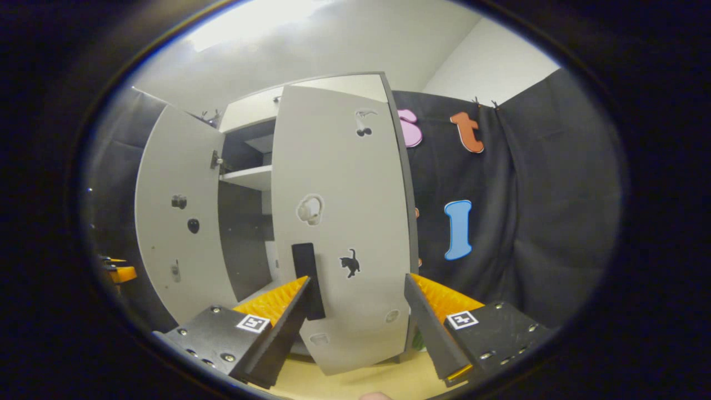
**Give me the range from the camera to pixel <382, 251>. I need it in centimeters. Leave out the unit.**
33.2

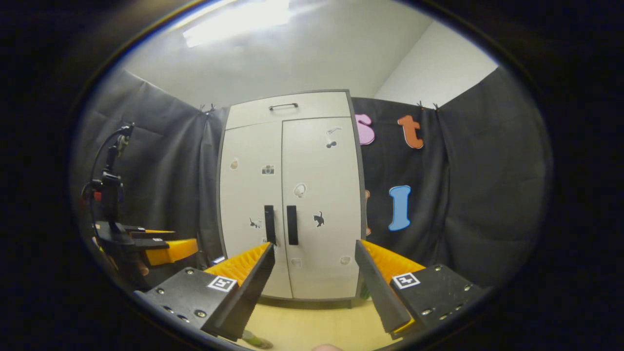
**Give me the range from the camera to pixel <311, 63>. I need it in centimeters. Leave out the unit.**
148.0

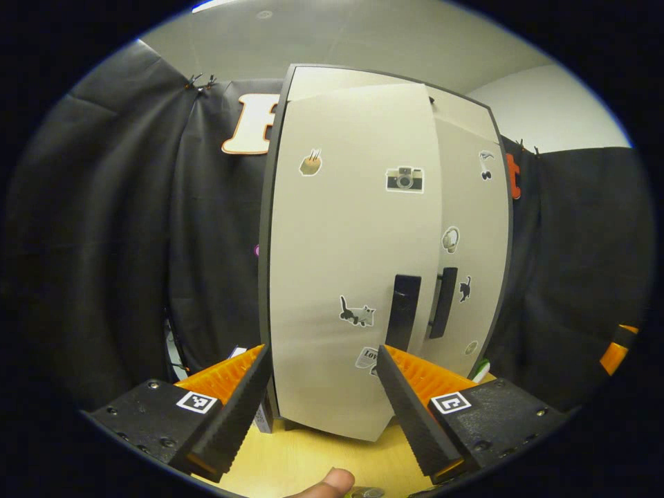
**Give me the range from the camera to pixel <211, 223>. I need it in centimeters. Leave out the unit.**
65.9

